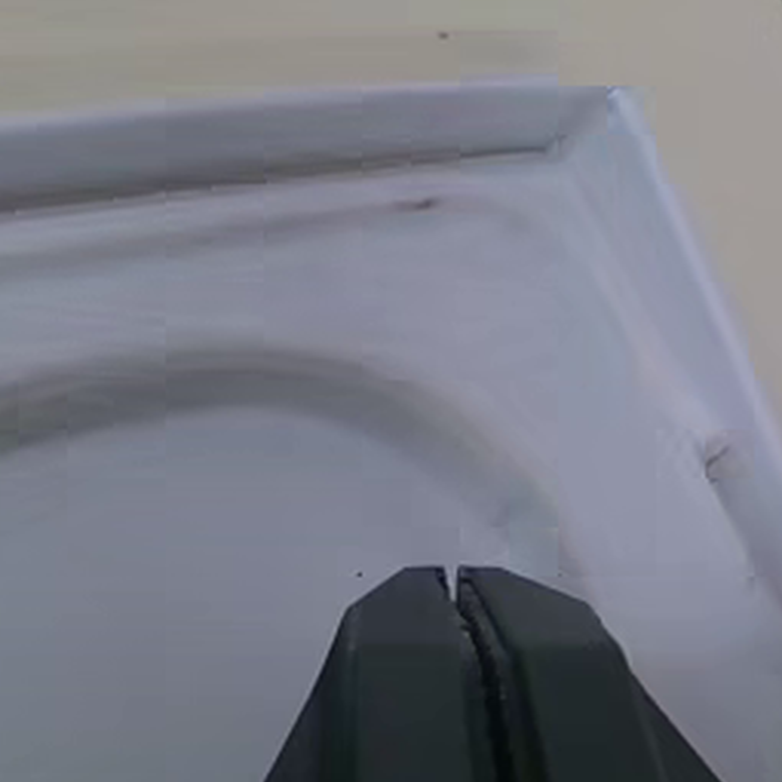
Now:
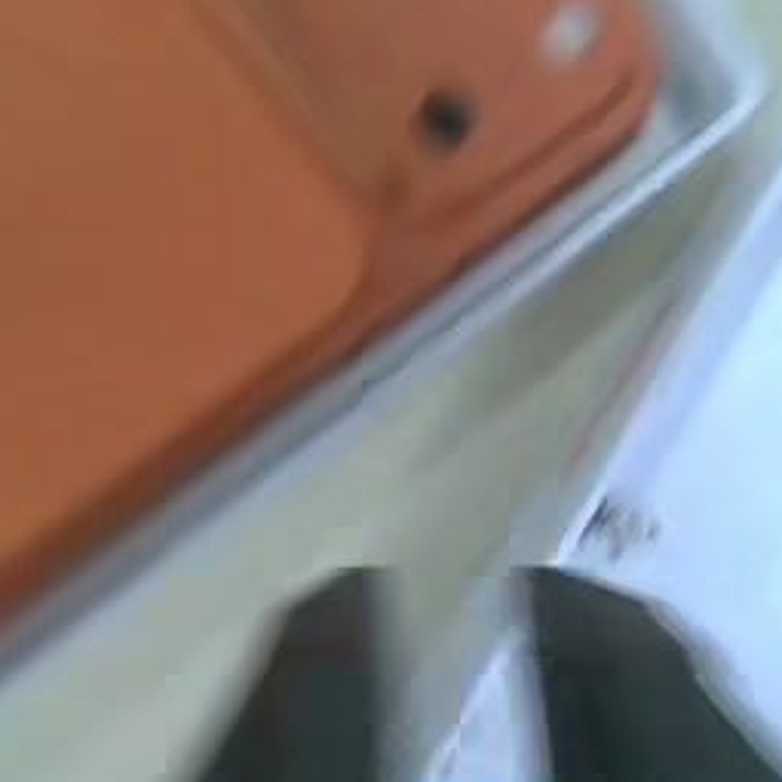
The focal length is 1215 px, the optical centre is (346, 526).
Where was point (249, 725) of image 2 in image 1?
on the gripper
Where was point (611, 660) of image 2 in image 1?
on the gripper
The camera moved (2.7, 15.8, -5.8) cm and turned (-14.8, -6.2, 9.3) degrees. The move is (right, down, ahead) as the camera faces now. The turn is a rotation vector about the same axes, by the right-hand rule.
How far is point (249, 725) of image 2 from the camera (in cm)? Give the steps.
Match in image 1: it moves with the camera, so can't triangulate
Depth ≈ 7.8 cm
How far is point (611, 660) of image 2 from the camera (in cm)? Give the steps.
Match in image 1: it moves with the camera, so can't triangulate
Depth ≈ 8.0 cm
